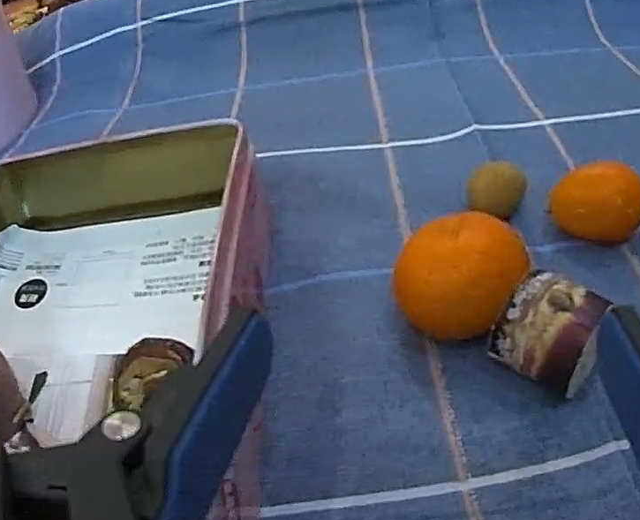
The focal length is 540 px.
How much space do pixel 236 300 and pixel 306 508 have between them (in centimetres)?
6.8

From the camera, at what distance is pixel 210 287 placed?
15.7 cm

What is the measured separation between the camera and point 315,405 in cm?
17.5

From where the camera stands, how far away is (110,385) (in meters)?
0.192

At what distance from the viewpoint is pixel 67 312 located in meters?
0.222

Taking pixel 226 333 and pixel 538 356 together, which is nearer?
pixel 226 333

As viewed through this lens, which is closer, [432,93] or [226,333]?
[226,333]

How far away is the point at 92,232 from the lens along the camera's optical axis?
258 mm

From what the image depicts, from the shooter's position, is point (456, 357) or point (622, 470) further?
point (456, 357)

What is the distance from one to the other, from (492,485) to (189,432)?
9.9cm

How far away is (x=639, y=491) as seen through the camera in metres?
0.127

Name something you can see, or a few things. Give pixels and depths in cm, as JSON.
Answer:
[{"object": "pink tin", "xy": [236, 243], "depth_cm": 18.2}]

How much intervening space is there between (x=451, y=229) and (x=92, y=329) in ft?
0.496

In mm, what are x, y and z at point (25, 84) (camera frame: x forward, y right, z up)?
(380, -249, 129)

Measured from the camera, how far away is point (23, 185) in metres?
0.251

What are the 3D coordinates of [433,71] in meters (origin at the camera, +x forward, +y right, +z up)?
(0.325, 0.071, 0.121)

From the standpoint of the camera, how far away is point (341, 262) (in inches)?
8.63

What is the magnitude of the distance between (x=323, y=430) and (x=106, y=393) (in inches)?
3.31
